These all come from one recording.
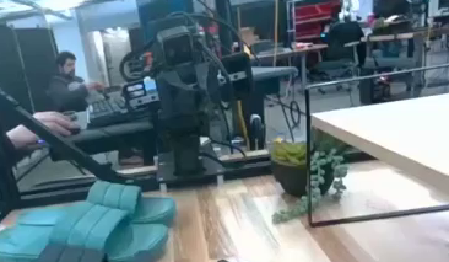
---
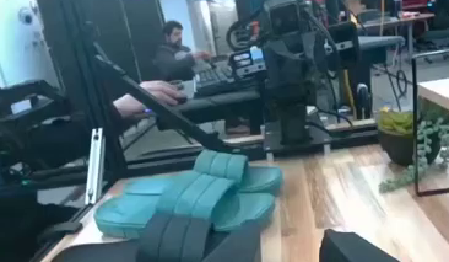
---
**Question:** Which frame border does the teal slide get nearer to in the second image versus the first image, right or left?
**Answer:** Right

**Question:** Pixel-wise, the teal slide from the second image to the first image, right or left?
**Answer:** Left

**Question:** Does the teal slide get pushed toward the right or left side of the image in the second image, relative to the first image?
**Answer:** Right

